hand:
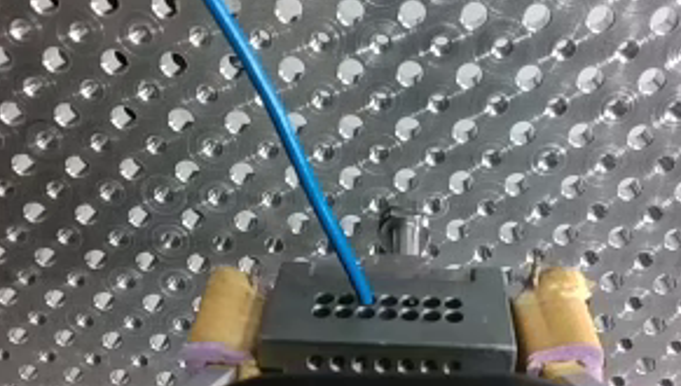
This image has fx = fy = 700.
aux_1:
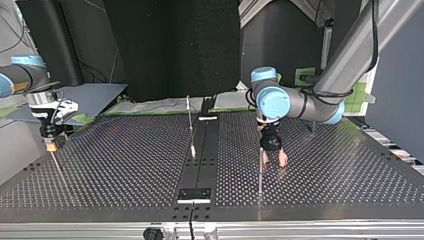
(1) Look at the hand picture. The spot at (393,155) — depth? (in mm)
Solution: 248 millimetres
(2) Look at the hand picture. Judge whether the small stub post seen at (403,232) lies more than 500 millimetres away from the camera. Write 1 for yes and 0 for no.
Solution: 0
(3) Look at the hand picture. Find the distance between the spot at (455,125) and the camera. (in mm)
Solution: 241 millimetres
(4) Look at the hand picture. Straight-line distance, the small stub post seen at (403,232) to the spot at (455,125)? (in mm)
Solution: 44 millimetres
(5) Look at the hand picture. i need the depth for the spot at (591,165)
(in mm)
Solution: 242 millimetres
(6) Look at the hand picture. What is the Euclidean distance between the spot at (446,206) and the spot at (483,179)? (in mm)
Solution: 17 millimetres
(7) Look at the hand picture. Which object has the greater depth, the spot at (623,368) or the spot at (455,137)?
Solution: the spot at (623,368)
